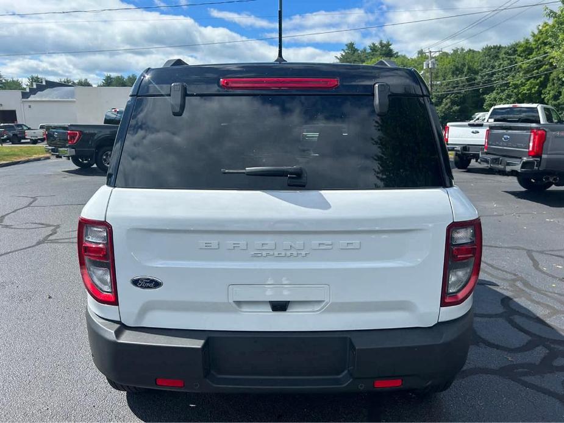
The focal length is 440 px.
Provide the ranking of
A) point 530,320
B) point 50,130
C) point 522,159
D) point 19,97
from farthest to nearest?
point 19,97
point 50,130
point 522,159
point 530,320

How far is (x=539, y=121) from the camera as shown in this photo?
14.3 metres

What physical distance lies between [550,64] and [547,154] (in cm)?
4569

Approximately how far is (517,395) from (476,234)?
1.40 metres

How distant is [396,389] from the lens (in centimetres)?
224

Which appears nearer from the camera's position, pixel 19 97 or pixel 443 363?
pixel 443 363

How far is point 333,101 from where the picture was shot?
2314 mm

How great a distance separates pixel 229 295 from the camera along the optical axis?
2.13 m

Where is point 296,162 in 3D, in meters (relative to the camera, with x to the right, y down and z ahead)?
(0.07, -0.25, 2.23)

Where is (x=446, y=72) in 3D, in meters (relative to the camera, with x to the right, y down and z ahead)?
(26.43, -22.37, 70.81)

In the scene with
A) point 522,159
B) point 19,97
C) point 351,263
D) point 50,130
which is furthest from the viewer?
point 19,97

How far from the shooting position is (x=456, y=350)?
7.27 feet

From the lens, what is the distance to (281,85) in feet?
7.61

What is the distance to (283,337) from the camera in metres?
2.13

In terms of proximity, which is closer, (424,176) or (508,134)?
(424,176)

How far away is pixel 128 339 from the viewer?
7.06 ft

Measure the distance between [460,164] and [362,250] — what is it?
51.1 ft

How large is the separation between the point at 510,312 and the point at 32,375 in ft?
13.4

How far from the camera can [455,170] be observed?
16.6 meters

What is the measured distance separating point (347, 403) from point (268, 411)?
50cm

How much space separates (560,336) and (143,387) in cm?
336

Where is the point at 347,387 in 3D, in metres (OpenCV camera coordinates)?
(0.32, 0.87, 2.17)

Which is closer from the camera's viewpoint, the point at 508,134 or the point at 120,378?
the point at 120,378
